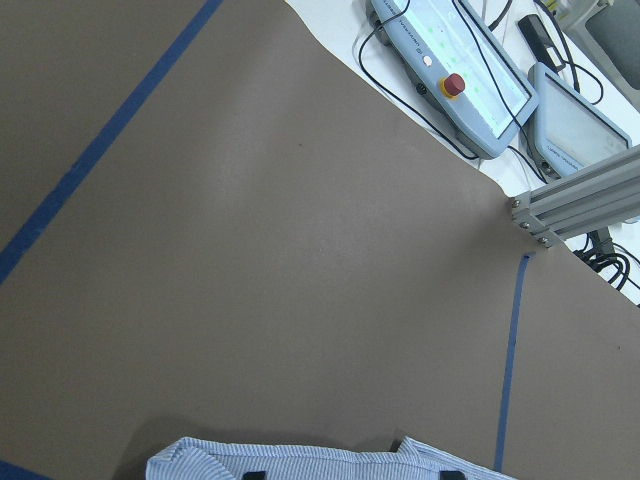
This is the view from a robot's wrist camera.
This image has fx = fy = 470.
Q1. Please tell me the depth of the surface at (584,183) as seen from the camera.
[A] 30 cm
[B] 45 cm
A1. [B] 45 cm

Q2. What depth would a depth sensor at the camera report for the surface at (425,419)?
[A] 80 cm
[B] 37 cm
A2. [B] 37 cm

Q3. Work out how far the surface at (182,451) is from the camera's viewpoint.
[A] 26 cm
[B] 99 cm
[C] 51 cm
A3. [A] 26 cm

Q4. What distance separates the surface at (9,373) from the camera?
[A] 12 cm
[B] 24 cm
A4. [B] 24 cm

